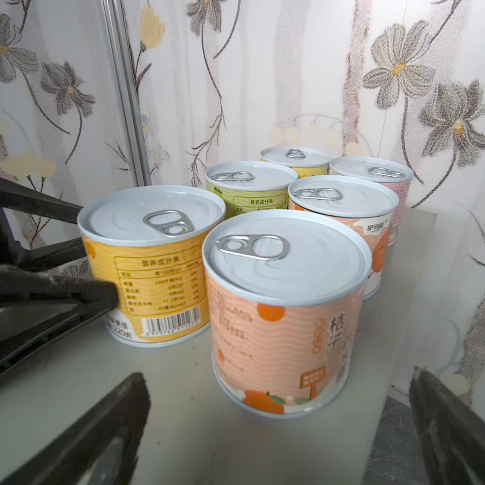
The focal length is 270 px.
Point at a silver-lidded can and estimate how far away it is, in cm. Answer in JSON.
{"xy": [143, 228], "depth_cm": 13.6}
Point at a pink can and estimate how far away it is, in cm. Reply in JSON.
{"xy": [386, 172], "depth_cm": 24.9}
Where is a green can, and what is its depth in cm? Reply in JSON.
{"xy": [251, 184], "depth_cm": 20.7}
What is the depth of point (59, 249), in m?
0.178
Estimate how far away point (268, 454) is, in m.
0.108
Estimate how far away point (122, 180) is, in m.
0.724
